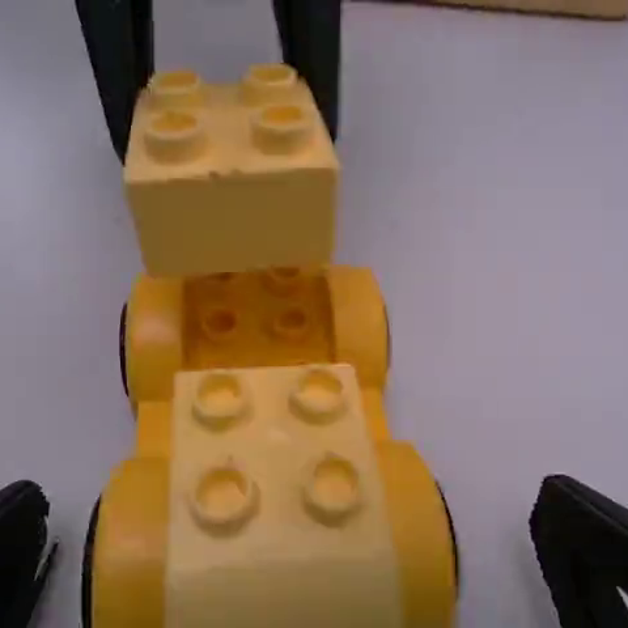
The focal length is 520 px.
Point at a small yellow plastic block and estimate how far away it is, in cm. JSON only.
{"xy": [230, 164], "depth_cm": 7.6}
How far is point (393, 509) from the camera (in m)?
0.080
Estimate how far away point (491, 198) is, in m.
0.198
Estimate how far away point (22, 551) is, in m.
0.087
